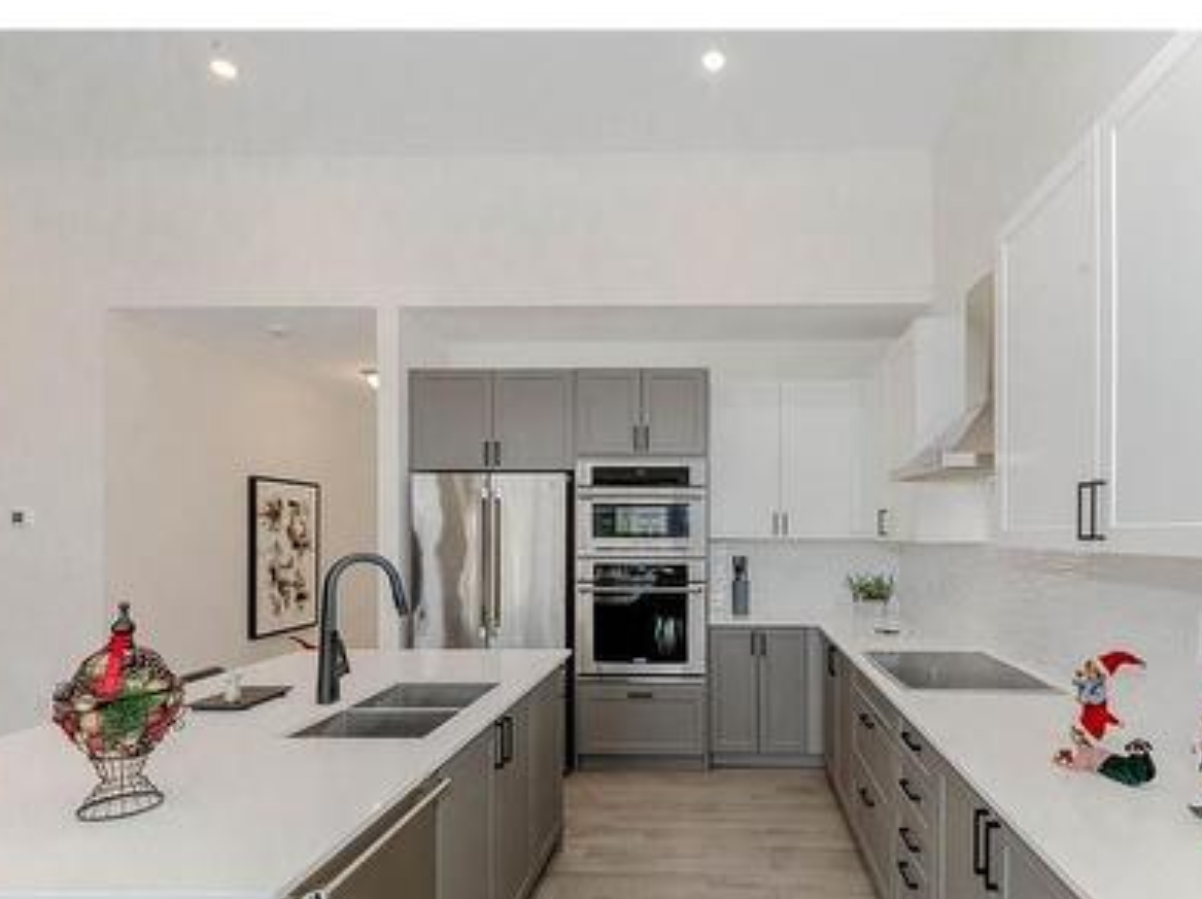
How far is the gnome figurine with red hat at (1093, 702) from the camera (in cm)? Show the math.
Opposite edges: (1117, 650), (1070, 767)
Actual span ≈ 28.7 cm
Span in pixels = √((1117 − 1070)² + (767 − 650)²) = 126 px
Focal length ≈ 780 px
Depth = focal length × actual span ÷ span in pixels = 780 × 28.7 ÷ 126 = 177.7 cm
